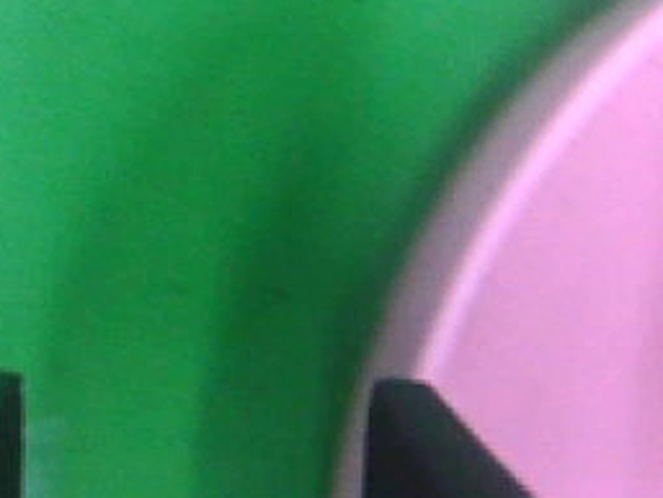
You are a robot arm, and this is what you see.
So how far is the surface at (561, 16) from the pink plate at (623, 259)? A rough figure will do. Around 4 centimeters.
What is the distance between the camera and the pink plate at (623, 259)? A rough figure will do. Close to 21 centimeters.
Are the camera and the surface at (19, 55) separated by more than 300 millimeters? No
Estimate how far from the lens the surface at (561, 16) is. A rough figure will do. 21 centimeters or so.
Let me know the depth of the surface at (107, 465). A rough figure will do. Approximately 19 centimeters.
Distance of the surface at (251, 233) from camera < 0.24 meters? Yes
